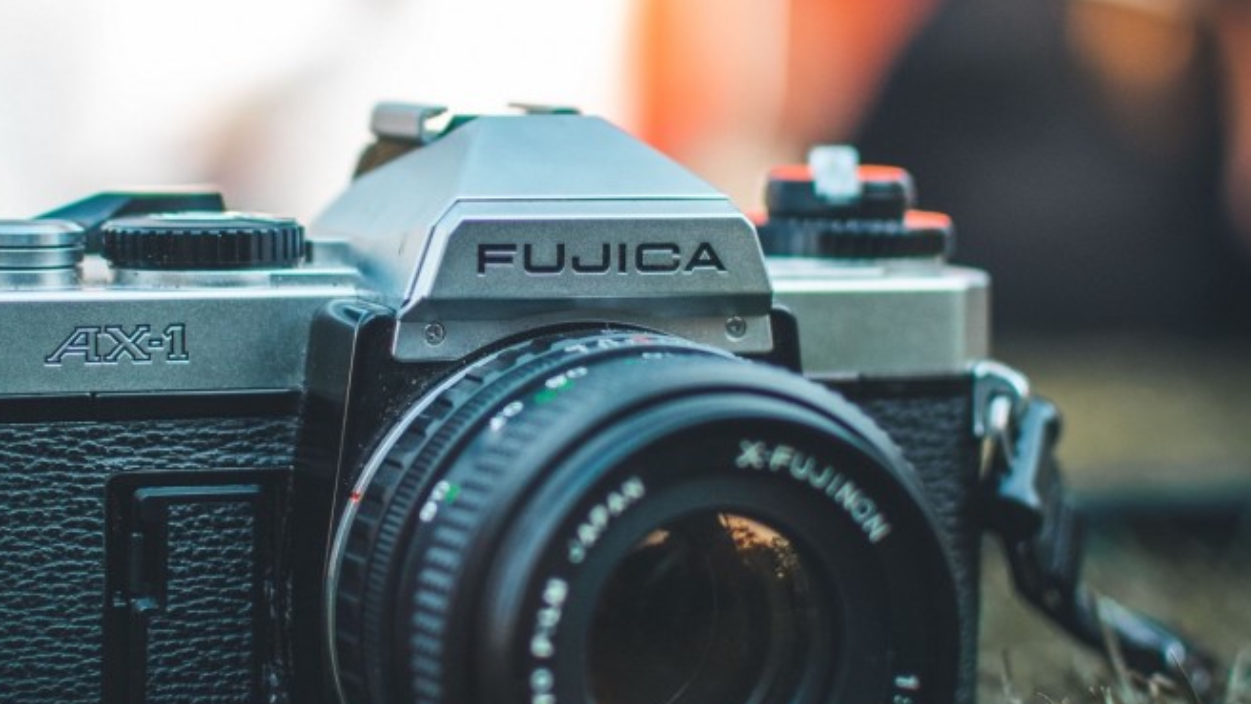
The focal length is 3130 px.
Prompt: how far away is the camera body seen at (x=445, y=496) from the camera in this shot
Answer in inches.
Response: ~13.2 inches

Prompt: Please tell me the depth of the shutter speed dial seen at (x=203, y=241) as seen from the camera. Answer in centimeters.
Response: ~36.7 centimeters

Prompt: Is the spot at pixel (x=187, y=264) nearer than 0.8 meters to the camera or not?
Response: yes

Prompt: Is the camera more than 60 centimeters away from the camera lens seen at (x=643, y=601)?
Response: no

